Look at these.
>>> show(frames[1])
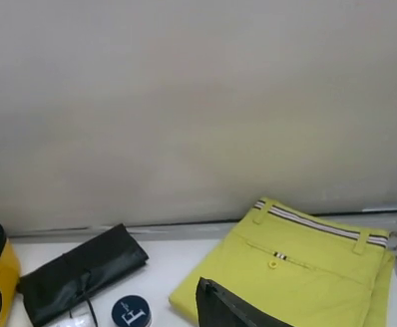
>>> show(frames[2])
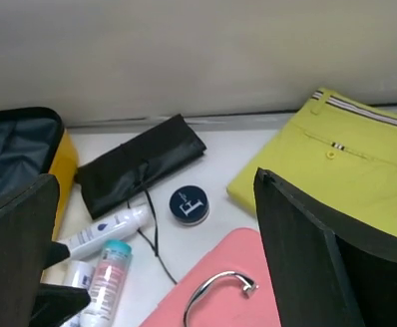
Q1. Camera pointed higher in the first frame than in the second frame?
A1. Yes

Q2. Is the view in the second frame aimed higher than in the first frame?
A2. No

